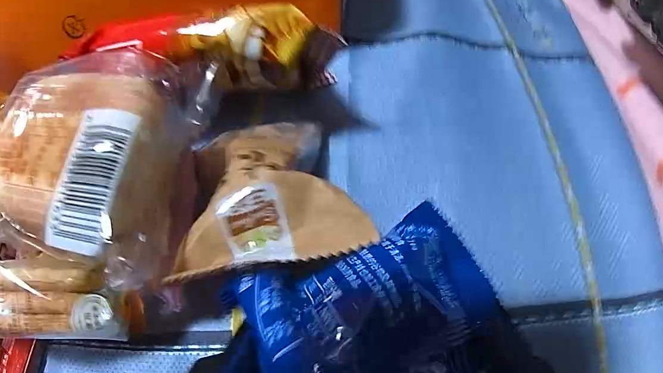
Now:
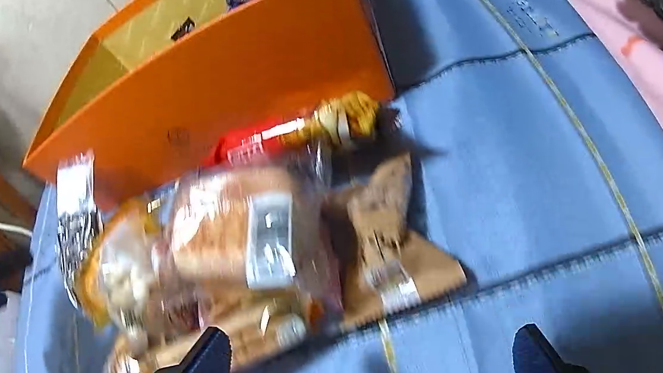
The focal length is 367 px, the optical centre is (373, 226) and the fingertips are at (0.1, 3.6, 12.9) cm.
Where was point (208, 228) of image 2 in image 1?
[28, 143]
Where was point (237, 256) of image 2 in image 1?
[45, 191]
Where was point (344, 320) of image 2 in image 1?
[179, 321]
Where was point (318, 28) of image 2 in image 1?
out of view
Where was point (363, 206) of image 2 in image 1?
[243, 164]
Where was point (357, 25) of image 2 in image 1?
out of view
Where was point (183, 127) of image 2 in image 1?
[83, 17]
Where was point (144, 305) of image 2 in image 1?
out of view
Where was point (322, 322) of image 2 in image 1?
[148, 317]
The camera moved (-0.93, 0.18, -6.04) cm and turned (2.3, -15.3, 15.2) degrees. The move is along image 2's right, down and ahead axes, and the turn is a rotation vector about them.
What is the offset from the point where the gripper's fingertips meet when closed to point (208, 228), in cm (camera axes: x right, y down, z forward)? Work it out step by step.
Match in image 1: (28, 143)
Lens distortion: too large to triangulate
Depth by eye ≈ 16.1 cm
Right of the camera ≈ -7.8 cm
Down from the camera ≈ 0.1 cm
Offset = (right, down, depth) − fingertips = (-7.8, 0.1, 16.1) − (0.1, 3.6, 12.9) = (-7.9, -3.5, 3.2) cm
Would closing now pinch that exact spot? no
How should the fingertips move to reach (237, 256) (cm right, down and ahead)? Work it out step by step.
Match in image 1: (45, 191)
Lens distortion: too large to triangulate
Depth by eye ≈ 15.3 cm
Right of the camera ≈ -6.0 cm
Down from the camera ≈ 1.3 cm
Offset = (right, down, depth) − fingertips = (-6.0, 1.3, 15.3) − (0.1, 3.6, 12.9) = (-6.1, -2.3, 2.4) cm
Would closing now pinch that exact spot? no
